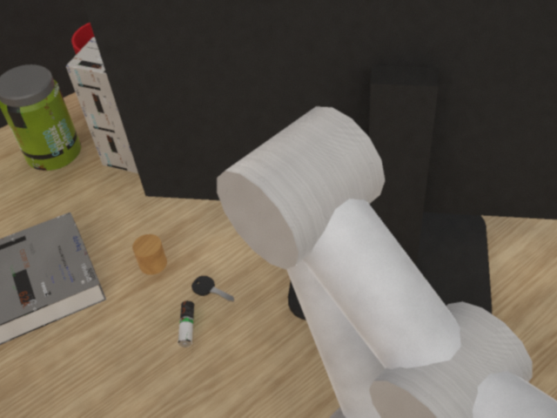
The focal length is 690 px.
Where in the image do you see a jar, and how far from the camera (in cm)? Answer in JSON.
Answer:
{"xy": [37, 117], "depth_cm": 86.3}

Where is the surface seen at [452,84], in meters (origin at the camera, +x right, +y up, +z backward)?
(0.149, 0.106, -0.585)

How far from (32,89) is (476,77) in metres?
0.538

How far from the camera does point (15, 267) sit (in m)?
0.789

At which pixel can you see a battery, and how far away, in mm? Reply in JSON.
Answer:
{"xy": [186, 324], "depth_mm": 739}

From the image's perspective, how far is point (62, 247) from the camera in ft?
2.634

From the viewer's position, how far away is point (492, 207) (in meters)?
0.690

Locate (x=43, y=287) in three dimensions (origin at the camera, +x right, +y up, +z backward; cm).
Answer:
(-25.5, -8.5, -76.7)

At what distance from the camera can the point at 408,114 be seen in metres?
0.583

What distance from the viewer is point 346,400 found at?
468mm

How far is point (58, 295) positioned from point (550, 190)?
521 mm

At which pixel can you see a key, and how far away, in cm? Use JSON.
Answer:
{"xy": [208, 288], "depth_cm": 78.1}

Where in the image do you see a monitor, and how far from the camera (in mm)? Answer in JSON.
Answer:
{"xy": [501, 117], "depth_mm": 604}

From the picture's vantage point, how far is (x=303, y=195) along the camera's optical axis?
0.359 metres

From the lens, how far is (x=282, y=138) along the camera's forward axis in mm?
380

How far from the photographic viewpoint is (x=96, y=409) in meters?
0.698

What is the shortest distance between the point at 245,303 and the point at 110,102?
0.290 metres

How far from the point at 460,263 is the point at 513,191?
130 millimetres
